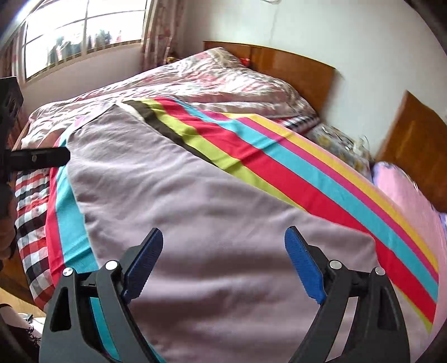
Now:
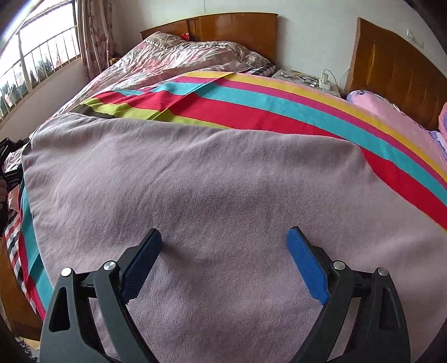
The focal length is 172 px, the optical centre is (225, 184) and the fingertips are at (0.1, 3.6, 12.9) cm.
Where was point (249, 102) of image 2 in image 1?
[305, 174]
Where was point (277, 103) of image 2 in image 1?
[326, 182]
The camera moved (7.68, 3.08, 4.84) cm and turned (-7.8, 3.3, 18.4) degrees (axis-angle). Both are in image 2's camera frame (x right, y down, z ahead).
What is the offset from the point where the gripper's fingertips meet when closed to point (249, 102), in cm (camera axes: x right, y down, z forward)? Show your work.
In image 1: (305, 174)
Lens distortion: too large to triangulate
Depth by eye ≈ 26.4 cm
Right of the camera ≈ 4.2 cm
Down from the camera ≈ -14.0 cm
From the fingertips = (right, down, depth) - fingertips = (4.2, -14.0, 26.4) - (0.1, 3.6, 12.9) = (4.1, -17.6, 13.5) cm
Between the fingers? no
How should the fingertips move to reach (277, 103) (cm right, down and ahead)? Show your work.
In image 1: (326, 182)
Lens distortion: too large to triangulate
Depth by eye ≈ 26.1 cm
Right of the camera ≈ 8.9 cm
Down from the camera ≈ -13.9 cm
From the fingertips = (right, down, depth) - fingertips = (8.9, -13.9, 26.1) - (0.1, 3.6, 12.9) = (8.8, -17.5, 13.2) cm
Between the fingers? no
